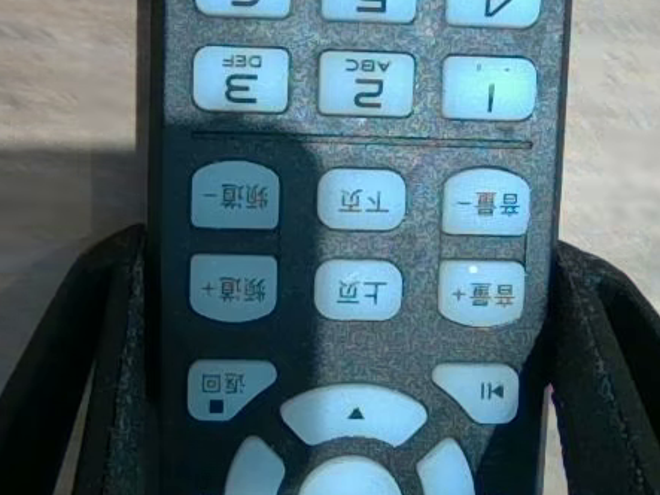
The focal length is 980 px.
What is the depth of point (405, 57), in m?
0.127
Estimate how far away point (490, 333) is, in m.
0.130
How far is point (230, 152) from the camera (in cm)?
12.7
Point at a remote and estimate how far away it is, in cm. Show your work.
Location: (359, 196)
Opposite edges: (150, 275), (546, 283)
Apparent size = √((546 − 150)² + (283 − 275)²) = 396 px
Physical size ≈ 5.3 cm
Depth = focal length × physical size / apparent size = 980 × 5.3 / 396 = 13.1 cm
